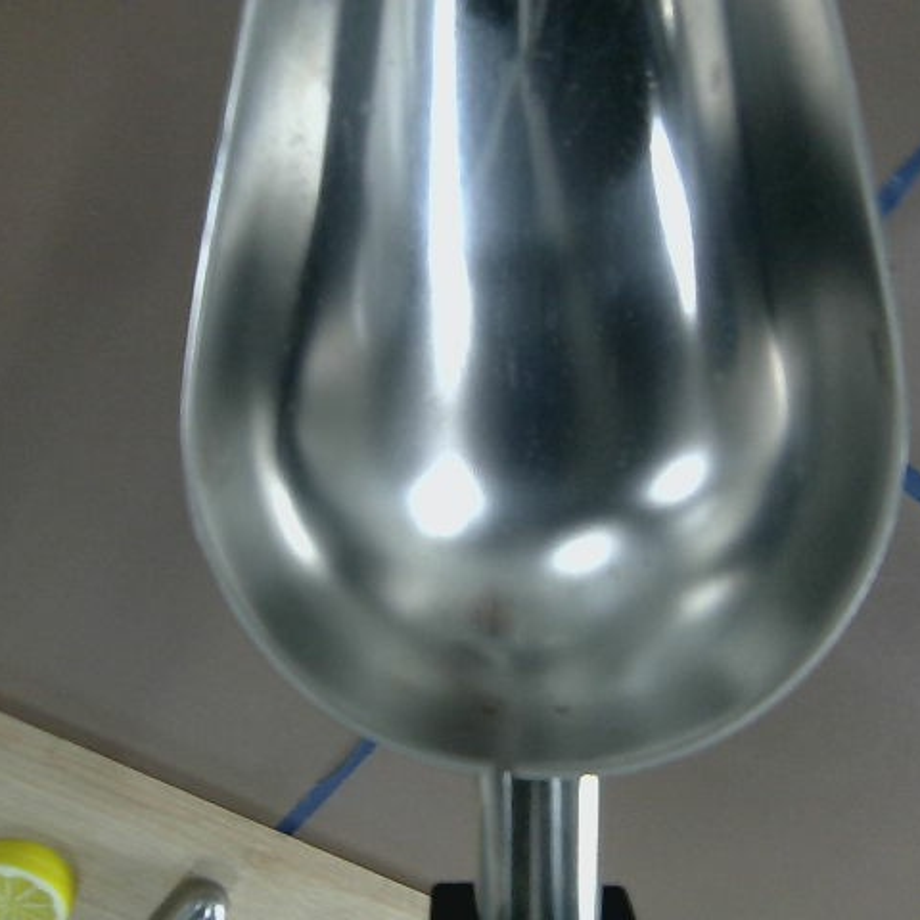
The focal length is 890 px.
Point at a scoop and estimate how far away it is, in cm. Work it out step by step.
Position in the image: (543, 426)
Endpoints: (184, 460), (903, 460)
Span in the image = 903 - 184 = 719 px
Real span ≈ 12.6 cm
Distance = focal length × real span / span in the image = 890 × 12.6 / 719 = 15.6 cm
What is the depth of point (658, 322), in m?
0.15
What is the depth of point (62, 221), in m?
0.33
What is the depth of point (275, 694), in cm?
43.0
